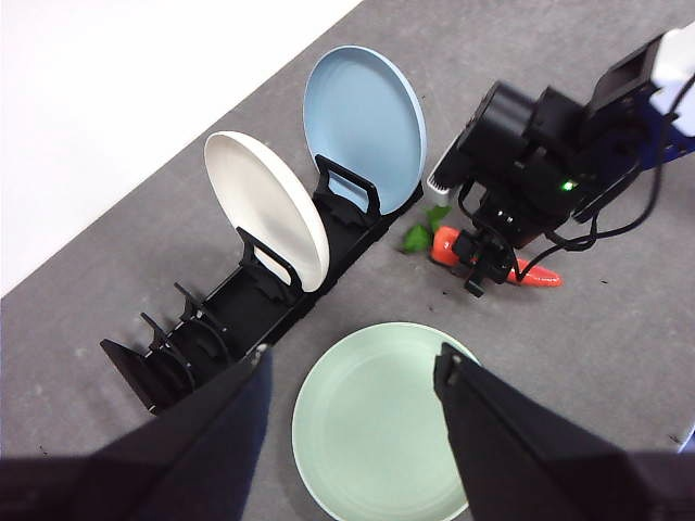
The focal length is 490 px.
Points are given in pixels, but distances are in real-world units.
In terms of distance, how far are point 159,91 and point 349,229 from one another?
15.25 inches

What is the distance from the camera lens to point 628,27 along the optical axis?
29.45 inches

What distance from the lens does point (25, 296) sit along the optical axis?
0.72m

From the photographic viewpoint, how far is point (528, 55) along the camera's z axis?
0.77 meters

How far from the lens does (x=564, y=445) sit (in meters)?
0.08

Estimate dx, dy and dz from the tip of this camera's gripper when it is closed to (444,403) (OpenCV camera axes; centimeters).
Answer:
(2.3, 1.0, -0.6)

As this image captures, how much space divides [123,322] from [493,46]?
2.284 ft

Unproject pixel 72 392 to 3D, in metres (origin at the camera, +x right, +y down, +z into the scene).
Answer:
(-0.348, 0.161, 0.610)

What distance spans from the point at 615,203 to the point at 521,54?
1.047 feet

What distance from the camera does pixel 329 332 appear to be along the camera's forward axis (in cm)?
57.5

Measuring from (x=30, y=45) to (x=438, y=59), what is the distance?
578 millimetres

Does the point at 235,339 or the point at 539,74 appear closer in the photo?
the point at 235,339

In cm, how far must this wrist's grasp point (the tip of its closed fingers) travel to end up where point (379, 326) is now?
41.2

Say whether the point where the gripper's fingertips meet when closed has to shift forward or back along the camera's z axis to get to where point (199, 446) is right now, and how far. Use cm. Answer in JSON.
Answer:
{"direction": "back", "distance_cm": 4.6}

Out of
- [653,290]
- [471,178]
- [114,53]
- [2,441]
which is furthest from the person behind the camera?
[114,53]

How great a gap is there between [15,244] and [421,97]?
2.103 ft

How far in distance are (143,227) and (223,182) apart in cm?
23.7

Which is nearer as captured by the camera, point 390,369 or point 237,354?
point 390,369

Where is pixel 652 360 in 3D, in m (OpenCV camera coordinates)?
(0.283, 0.095, 0.474)

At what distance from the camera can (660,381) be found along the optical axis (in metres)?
0.46

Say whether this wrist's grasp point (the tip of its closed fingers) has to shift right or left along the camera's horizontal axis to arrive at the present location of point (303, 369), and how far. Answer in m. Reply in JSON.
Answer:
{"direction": "left", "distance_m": 0.059}

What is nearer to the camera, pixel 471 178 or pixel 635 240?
pixel 471 178

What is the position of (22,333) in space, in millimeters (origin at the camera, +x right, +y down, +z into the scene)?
(-460, 100, 684)

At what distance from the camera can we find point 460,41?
32.52 inches

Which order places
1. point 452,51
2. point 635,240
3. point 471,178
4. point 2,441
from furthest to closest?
point 452,51 > point 2,441 > point 635,240 > point 471,178

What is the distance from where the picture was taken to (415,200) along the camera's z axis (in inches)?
25.64

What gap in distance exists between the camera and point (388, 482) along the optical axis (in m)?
0.47
